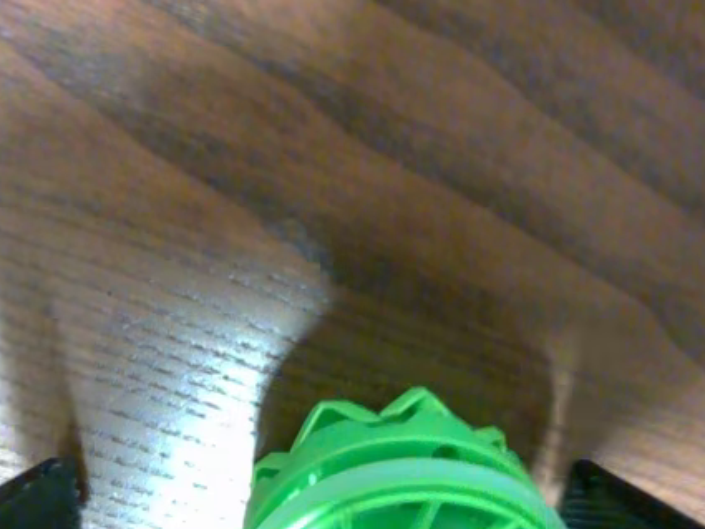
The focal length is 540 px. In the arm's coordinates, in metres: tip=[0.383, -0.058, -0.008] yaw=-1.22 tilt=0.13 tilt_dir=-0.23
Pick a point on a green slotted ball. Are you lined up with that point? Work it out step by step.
Green slotted ball: at (407, 508)
Spot straight below the gripper: (304, 489)
Gap right in the image ≈ 0.012 m
Gap up in the image ≈ 0.013 m, ignoring height (the point only appears below the landing spot because of the viewpoint)
Image right, in the arm's axes = (cos(yaw), sin(yaw)) = (cos(-1.22), sin(-1.22)) = (0.344, -0.939)
Image up, in the arm's axes = (-sin(yaw), cos(yaw)) = (0.939, 0.344)
Move = gap right × image right + gap up × image up = 0.012 × (0.344, -0.939) + 0.013 × (0.939, 0.344) = (0.016, -0.007) m
Target = tip + move = (0.383, -0.058) + (0.016, -0.007) = (0.399, -0.065) m
Distance to move = √(0.016² + (-0.007)²) = 0.017 m
Lined up (within 0.02 m)? 0.017 < 0.02, so yes
